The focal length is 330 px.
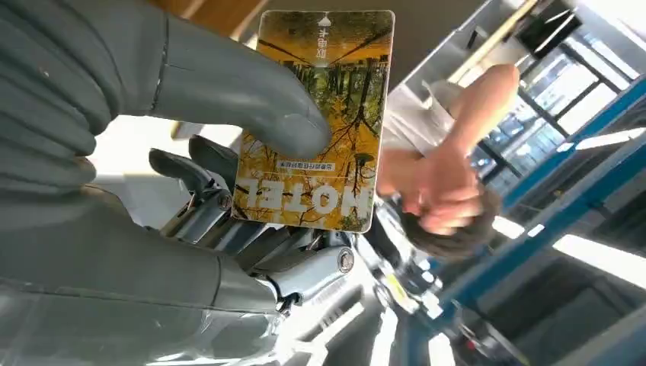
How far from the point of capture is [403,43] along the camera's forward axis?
0.994 feet

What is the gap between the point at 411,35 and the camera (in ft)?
0.987

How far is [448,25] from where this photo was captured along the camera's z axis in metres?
0.290
